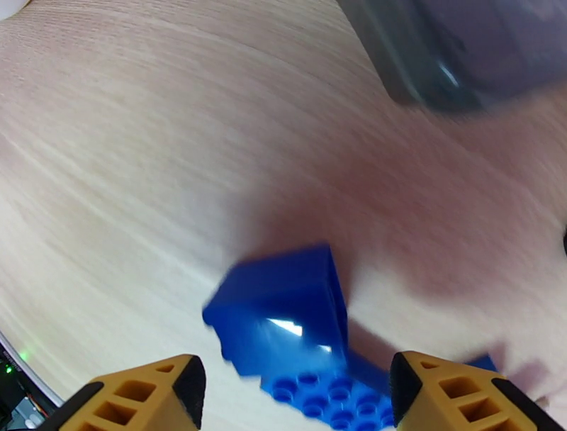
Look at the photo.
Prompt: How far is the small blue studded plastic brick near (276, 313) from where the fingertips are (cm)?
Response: About 2.6cm.

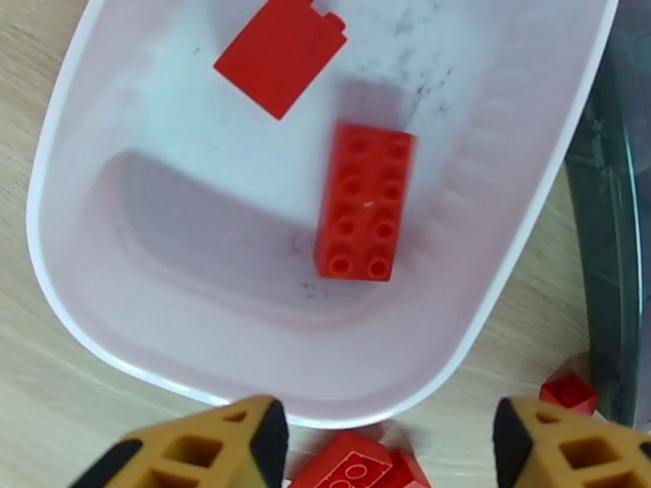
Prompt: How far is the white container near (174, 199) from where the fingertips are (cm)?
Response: About 13.1cm.

